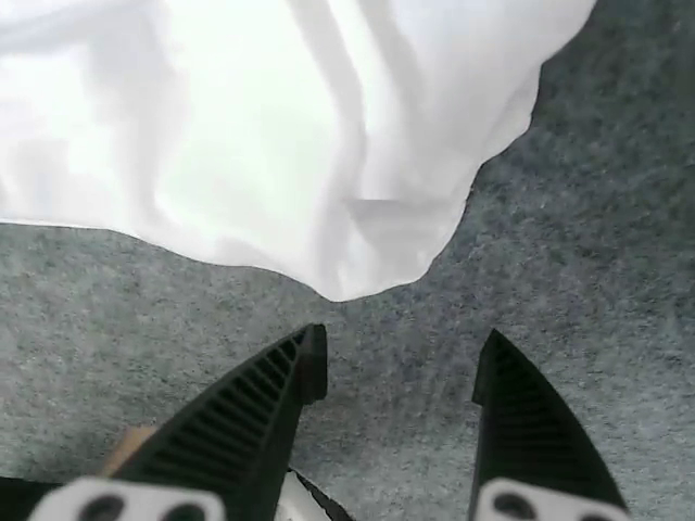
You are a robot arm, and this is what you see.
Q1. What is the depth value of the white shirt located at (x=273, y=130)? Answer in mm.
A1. about 134 millimetres

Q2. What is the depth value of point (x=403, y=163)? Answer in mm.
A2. about 133 millimetres

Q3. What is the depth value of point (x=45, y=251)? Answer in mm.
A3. about 178 millimetres

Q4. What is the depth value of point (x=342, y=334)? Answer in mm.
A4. about 186 millimetres

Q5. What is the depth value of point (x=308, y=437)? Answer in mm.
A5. about 217 millimetres

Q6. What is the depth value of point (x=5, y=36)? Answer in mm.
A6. about 134 millimetres

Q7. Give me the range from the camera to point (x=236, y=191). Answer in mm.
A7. about 142 millimetres

